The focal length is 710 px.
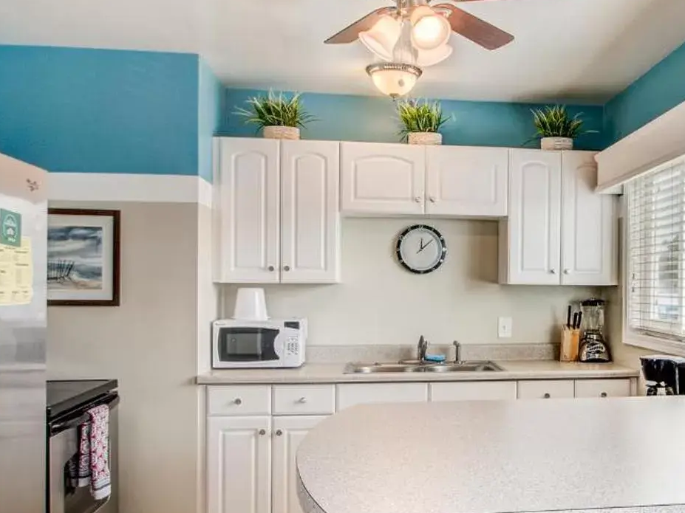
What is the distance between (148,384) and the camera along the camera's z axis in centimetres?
369

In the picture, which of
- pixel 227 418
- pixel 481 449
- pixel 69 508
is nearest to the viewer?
pixel 481 449

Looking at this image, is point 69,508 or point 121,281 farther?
point 121,281

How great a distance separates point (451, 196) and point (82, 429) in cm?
212

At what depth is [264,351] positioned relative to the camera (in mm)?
3869

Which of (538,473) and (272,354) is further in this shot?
(272,354)

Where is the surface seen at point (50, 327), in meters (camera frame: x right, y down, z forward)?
(-1.36, 0.36, 3.74)

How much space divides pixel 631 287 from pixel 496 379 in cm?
92

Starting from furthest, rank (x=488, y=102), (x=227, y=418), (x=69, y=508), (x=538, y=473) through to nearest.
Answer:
(x=488, y=102) > (x=227, y=418) > (x=69, y=508) > (x=538, y=473)

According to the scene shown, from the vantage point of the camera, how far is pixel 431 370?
3.80 metres

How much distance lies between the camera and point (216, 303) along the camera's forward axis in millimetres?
4096

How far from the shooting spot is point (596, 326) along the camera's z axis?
4097 millimetres

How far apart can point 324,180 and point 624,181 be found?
1577 millimetres

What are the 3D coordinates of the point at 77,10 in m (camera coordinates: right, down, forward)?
(-1.06, -1.01, 3.36)

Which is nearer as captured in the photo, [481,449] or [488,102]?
[481,449]

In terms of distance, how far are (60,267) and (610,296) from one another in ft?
9.67

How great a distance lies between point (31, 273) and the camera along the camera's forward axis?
8.62 feet

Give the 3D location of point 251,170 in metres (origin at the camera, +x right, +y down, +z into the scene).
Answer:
(-0.44, -0.44, 3.98)

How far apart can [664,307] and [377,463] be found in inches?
103

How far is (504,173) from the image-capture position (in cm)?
392

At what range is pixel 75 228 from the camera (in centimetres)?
379

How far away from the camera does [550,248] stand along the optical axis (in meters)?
3.91

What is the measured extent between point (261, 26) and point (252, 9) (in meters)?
0.19
